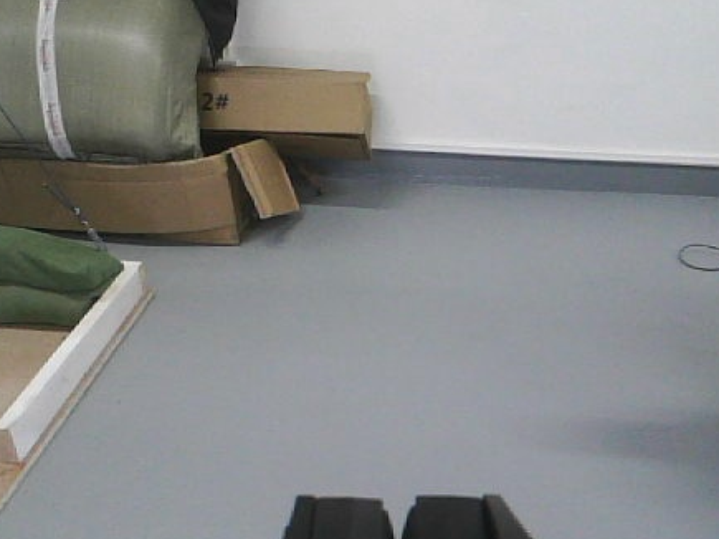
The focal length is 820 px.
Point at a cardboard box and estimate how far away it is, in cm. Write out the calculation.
Location: (316, 113)
Edges: (283, 152), (287, 68)
Span in the image = √((287 - 283)² + (152 - 68)²) = 84 px
Real span ≈ 25.5 cm
Depth = focal length × real span / span in the image = 820 × 25.5 / 84 = 248.9 cm
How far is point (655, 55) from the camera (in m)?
2.478
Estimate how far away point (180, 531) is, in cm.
138.5
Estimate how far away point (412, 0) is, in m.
2.469
